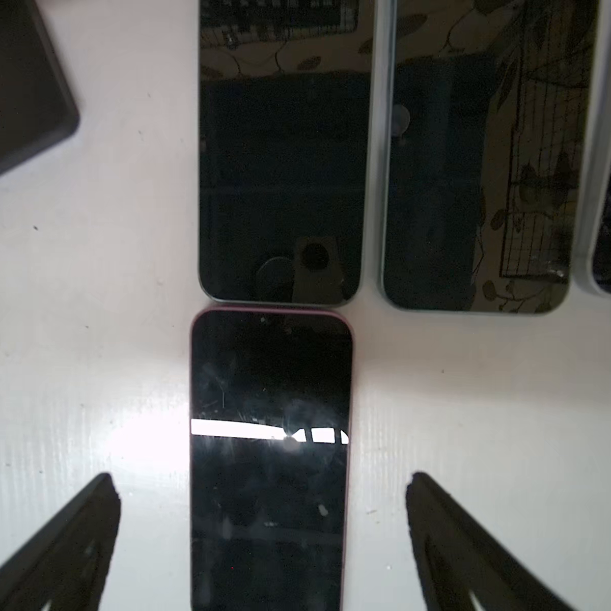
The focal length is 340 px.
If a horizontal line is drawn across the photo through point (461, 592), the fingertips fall above it.
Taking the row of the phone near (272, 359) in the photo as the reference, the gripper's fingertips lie below it.
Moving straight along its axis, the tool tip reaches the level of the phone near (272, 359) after 0.060 meters.
